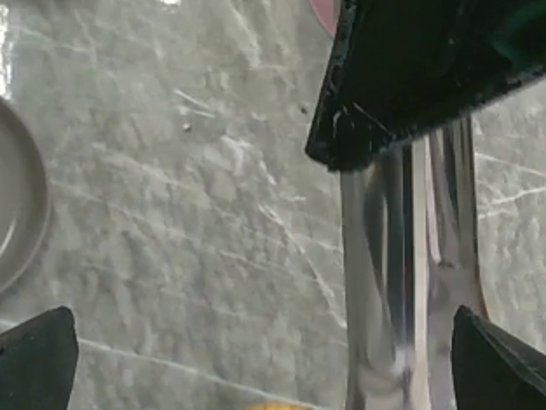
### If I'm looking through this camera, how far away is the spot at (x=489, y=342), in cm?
12.1

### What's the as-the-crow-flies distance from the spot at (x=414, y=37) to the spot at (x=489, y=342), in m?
0.067

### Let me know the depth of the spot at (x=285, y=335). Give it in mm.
434

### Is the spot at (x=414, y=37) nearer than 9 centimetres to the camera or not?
no

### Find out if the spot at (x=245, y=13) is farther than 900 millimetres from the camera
no

